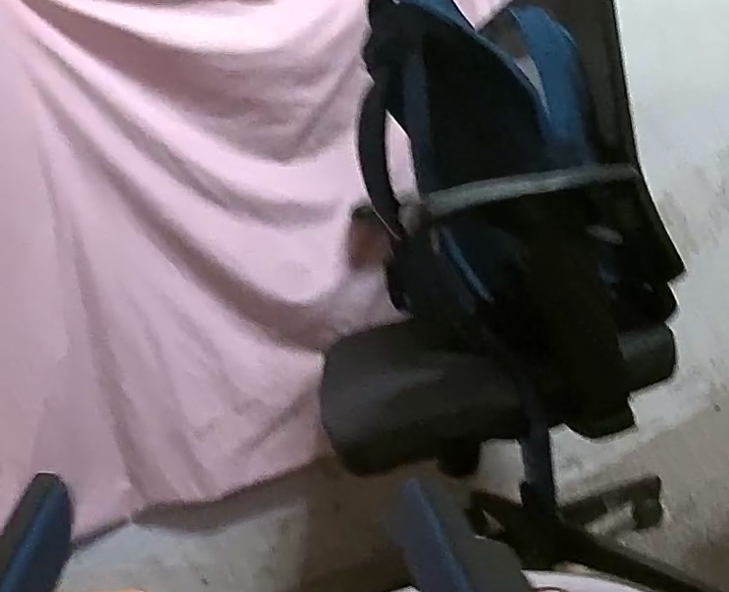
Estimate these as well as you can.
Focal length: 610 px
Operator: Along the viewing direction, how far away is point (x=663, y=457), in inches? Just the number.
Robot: 48.5
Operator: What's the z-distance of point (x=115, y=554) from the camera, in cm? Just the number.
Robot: 104.1
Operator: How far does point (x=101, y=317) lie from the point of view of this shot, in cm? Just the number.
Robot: 99.4
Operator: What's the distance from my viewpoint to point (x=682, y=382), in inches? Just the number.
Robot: 53.2
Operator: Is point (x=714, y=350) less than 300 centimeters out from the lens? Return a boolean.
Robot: true
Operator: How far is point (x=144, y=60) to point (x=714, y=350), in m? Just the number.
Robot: 1.470
